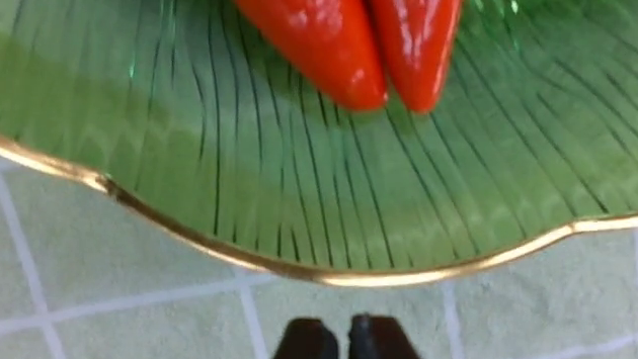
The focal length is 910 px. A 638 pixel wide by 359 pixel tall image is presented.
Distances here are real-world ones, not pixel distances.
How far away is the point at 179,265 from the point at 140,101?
0.156 ft

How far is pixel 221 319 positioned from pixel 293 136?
54 mm

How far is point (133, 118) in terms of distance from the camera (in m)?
0.180

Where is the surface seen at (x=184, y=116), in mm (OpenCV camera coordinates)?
(-28, -13, 187)

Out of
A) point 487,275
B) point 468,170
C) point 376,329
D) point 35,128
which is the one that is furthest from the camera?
point 487,275

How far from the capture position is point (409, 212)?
18.1 centimetres

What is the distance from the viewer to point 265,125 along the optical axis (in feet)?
0.633

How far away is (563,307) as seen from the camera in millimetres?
224

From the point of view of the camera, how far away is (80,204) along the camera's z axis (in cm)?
20.7

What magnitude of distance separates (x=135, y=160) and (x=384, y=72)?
0.171 ft

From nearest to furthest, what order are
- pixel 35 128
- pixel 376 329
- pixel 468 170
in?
pixel 376 329
pixel 35 128
pixel 468 170

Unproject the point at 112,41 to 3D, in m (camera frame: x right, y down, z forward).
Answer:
(-0.042, -0.028, 0.185)

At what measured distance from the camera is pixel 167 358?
0.734ft

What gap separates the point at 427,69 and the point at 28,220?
9.7 centimetres

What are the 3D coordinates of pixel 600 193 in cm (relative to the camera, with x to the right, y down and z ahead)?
(5.5, 0.3, 17.8)

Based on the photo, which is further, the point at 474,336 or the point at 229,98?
the point at 474,336

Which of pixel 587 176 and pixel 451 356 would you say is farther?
pixel 451 356

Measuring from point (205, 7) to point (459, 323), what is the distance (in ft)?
0.321

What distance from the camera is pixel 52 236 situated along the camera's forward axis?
21.0 centimetres

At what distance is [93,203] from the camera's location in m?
0.207

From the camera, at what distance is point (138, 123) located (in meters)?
0.180

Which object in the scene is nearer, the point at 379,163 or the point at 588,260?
the point at 379,163

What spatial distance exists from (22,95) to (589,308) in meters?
0.142
